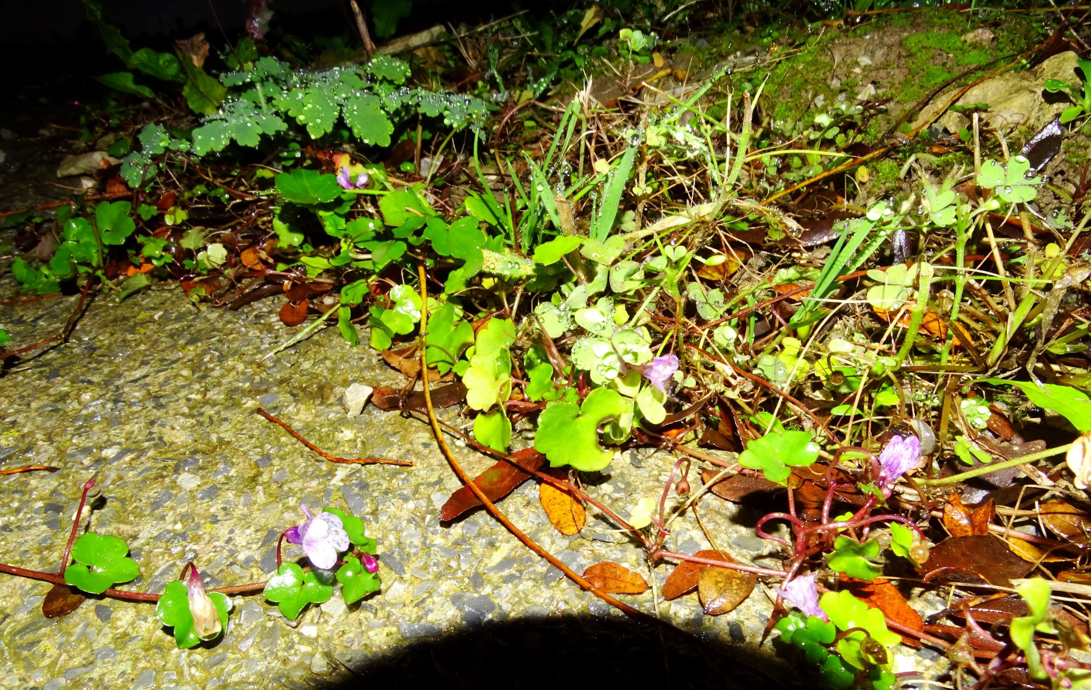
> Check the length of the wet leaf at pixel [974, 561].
3 centimetres
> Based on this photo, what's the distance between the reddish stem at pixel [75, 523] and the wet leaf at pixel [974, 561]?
25 centimetres
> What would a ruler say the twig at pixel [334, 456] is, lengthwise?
5 centimetres
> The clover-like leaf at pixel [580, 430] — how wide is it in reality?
3 centimetres
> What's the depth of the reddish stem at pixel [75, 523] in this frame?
20 centimetres
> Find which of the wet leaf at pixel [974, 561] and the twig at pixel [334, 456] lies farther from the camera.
the twig
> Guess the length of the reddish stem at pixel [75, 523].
3 centimetres
